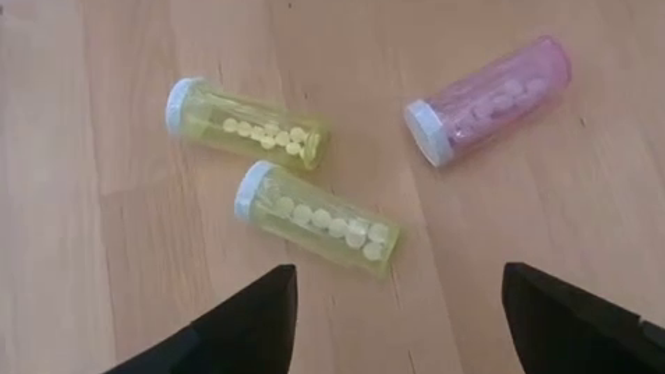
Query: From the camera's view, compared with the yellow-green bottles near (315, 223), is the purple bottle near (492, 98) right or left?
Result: right
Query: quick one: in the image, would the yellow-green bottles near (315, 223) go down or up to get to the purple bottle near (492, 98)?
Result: up
